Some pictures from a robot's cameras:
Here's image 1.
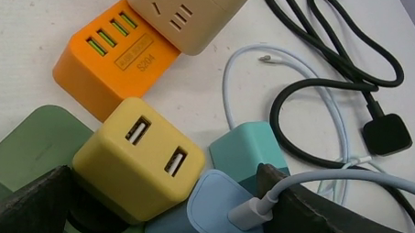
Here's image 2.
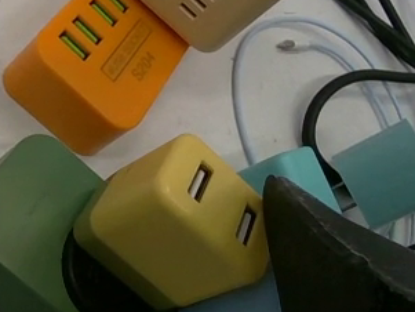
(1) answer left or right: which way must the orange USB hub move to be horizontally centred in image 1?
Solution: right
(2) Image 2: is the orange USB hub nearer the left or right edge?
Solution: left
